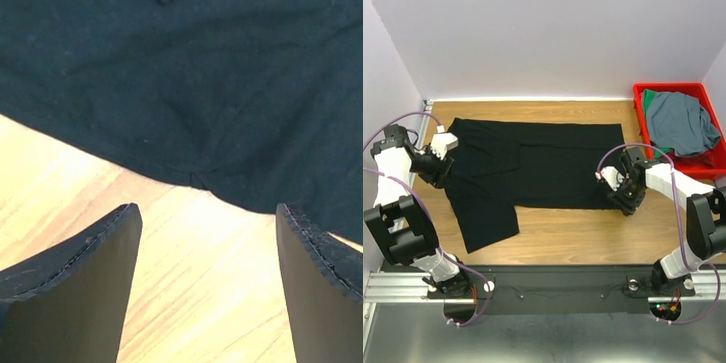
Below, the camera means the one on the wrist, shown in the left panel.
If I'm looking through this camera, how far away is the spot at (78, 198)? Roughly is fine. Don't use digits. Eleven inches.
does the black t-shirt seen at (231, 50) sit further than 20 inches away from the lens Nope.
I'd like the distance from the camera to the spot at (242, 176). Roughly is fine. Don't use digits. Eleven inches.
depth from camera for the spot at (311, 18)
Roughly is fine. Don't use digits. Nine inches.
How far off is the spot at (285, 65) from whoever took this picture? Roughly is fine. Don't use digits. Ten inches.
